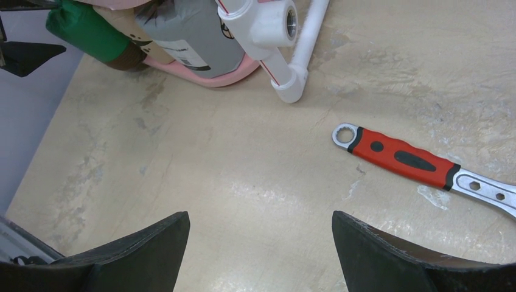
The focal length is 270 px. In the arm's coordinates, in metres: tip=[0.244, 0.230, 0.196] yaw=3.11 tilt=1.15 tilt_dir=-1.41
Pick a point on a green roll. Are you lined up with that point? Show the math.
Green roll: at (76, 24)
Going straight down, the gripper lands at: (324, 233)
Error right in the picture ≈ -0.307 m
Error up in the picture ≈ 0.299 m
Picture right, in the arm's axes = (cos(yaw), sin(yaw)) = (cos(3.11), sin(3.11)) = (-1.000, 0.032)
Picture up, in the arm's axes = (-sin(yaw), cos(yaw)) = (-0.032, -1.000)
Move = error right × picture right + error up × picture up = -0.307 × (-1.000, 0.032) + 0.299 × (-0.032, -1.000) = (0.297, -0.309) m
Target = tip + move = (0.244, 0.230) + (0.297, -0.309) = (0.541, -0.079) m
Length of the move = √(0.297² + (-0.309)²) = 0.429 m
Lined up (within 0.02 m)? 0.429 ≥ 0.02, so no
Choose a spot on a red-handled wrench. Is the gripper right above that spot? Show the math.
Red-handled wrench: at (386, 151)
Going straight down, the gripper lands at: (324, 233)
Error right in the picture ≈ 0.080 m
Error up in the picture ≈ 0.083 m
Picture right, in the arm's axes = (cos(yaw), sin(yaw)) = (cos(3.11), sin(3.11)) = (-1.000, 0.032)
Picture up, in the arm's axes = (-sin(yaw), cos(yaw)) = (-0.032, -1.000)
Move = error right × picture right + error up × picture up = 0.080 × (-1.000, 0.032) + 0.083 × (-0.032, -1.000) = (-0.083, -0.080) m
Target = tip + move = (0.244, 0.230) + (-0.083, -0.080) = (0.161, 0.150) m
Length of the move = √((-0.083)² + (-0.080)²) = 0.115 m
Lined up (within 0.02 m)? 0.115 ≥ 0.02, so no
